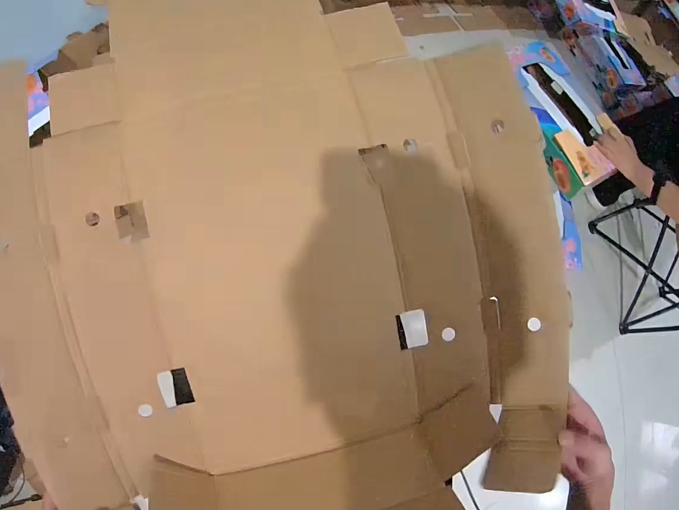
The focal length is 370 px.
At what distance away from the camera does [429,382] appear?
376mm

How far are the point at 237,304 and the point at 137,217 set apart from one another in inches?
5.30

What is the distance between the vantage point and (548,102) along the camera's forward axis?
739mm

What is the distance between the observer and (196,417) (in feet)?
1.079

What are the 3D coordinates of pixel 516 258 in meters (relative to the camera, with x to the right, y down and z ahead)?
(0.183, -0.001, 0.346)

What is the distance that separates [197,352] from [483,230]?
31.8 cm

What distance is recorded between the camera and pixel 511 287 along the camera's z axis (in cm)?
35.0

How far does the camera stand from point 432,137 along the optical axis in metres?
0.361

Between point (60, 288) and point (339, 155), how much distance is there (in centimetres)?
30.7

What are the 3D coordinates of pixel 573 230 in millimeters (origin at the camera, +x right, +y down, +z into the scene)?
(709, -94, 936)

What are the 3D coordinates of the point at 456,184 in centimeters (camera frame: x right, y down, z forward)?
(12.2, -7.4, 36.1)

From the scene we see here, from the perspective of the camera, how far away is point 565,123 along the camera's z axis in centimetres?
71.7

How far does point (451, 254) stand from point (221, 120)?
275mm

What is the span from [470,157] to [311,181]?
167mm

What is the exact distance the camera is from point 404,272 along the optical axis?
1.239 ft

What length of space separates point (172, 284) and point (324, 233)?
0.162m

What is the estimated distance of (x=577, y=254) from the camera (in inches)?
36.79

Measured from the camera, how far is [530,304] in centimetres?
34.0
